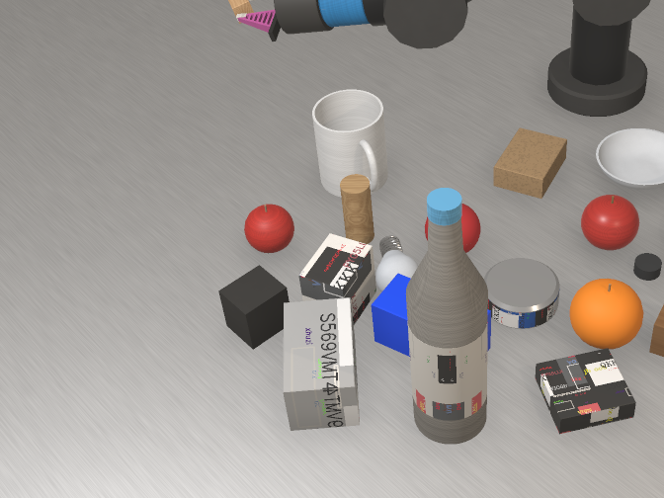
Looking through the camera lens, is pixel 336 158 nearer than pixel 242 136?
Yes

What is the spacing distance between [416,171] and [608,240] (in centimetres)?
28.5

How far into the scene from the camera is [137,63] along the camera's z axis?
166.5cm

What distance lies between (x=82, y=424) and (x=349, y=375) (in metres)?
0.301

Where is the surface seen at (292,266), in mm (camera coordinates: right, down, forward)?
(-47, 21, 1314)

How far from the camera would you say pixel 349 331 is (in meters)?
1.142

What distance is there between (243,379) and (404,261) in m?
0.225

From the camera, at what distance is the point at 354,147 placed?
133.7cm

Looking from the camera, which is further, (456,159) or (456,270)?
(456,159)

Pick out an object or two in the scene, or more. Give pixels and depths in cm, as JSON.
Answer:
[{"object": "mug", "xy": [351, 144], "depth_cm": 133.3}, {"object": "can", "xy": [522, 292], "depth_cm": 120.0}, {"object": "box", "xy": [584, 390], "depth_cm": 110.6}]

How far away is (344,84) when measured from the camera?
1.576 meters

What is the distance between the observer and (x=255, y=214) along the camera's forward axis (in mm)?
1306

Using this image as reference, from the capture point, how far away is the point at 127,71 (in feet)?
5.420

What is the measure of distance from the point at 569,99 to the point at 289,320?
55.2 centimetres

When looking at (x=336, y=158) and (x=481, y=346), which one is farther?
(x=336, y=158)

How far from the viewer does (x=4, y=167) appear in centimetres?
150.8

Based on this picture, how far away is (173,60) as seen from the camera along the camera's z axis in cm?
166.2

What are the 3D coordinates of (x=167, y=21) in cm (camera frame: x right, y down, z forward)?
(-26.5, -36.7, 174.6)
